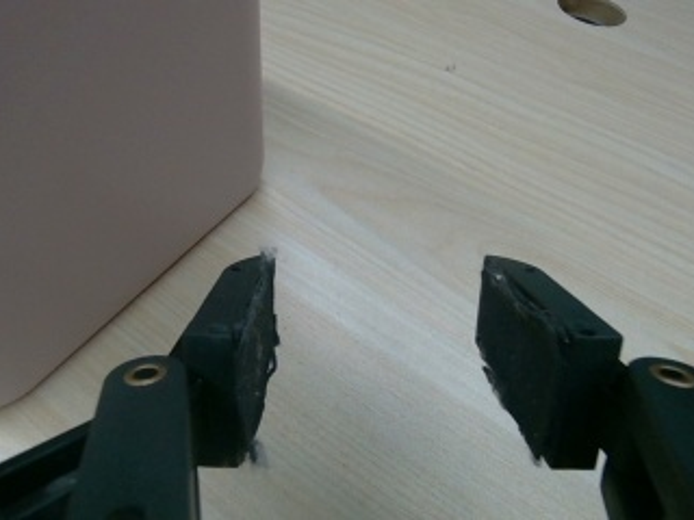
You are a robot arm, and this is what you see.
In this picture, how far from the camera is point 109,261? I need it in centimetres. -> about 15.0 centimetres
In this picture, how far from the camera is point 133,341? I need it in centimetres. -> about 16.5 centimetres
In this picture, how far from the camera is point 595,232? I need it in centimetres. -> about 21.9 centimetres
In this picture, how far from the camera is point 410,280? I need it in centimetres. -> about 19.3 centimetres
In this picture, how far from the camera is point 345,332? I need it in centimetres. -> about 17.6 centimetres
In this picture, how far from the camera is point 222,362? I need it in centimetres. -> about 7.1 centimetres
